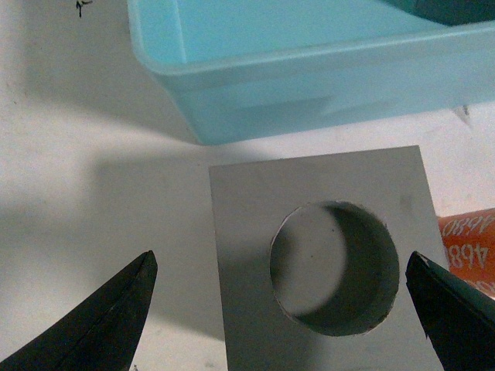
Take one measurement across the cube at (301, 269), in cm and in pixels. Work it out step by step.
Physical span ~ 8.9 cm
Edge pixels: (219, 277), (445, 256)
Span in pixels = sqrt((445 - 219)**2 + (277 - 256)**2) = 227 px
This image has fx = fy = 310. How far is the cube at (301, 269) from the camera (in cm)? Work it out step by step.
Distance = focal length * physical span / span in pixels = 310 * 8.9 / 227 = 12.2 cm
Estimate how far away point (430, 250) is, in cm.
12.1
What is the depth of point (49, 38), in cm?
22.3
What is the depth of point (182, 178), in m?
0.205
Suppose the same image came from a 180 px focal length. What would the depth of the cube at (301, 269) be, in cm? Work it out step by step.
Distance = focal length * physical span / span in pixels = 180 * 8.9 / 227 = 7.1 cm
